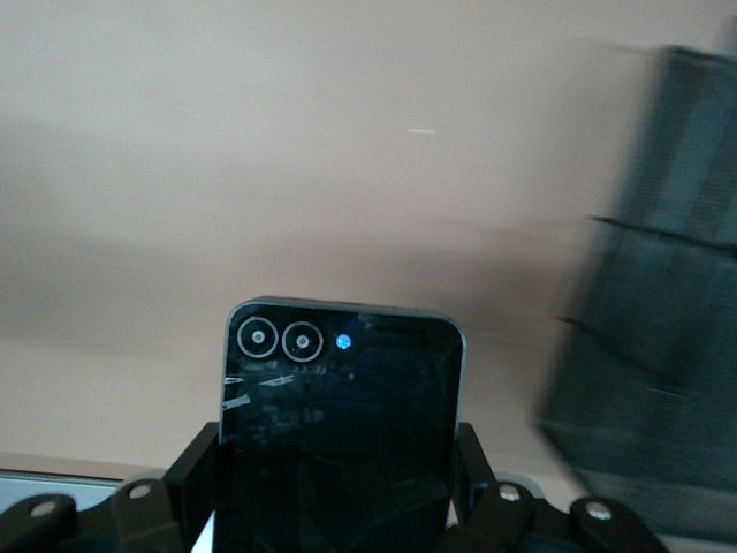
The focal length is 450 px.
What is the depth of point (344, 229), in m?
0.348
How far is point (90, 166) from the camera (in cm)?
32.1
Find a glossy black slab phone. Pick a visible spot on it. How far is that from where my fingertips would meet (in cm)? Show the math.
Where the fingertips would meet: at (342, 440), depth ≈ 16.4 cm
Glossy black slab phone: at (339, 421), depth ≈ 13.6 cm
Forward = object depth - fingertip depth = 13.6 - 16.4 = -2.8 cm
Right of the fingertips ≈ 0.1 cm
Down from the fingertips ≈ -1.6 cm
Distance = √(forward² + right² + down²) = √((-2.8)² + 0.1² + (-1.6)²) = 3.2 cm
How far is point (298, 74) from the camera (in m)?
0.318
